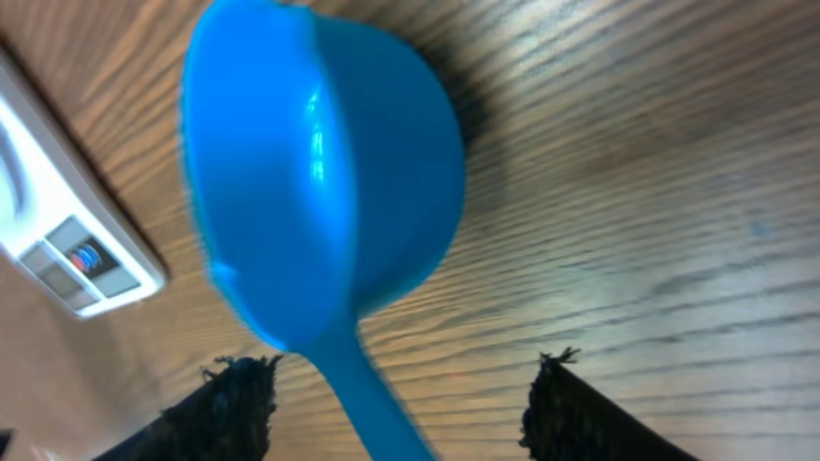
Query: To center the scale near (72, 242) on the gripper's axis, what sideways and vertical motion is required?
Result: 20.8 cm left; 4.3 cm down
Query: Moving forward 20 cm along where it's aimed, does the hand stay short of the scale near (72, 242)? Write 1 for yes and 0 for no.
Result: 0
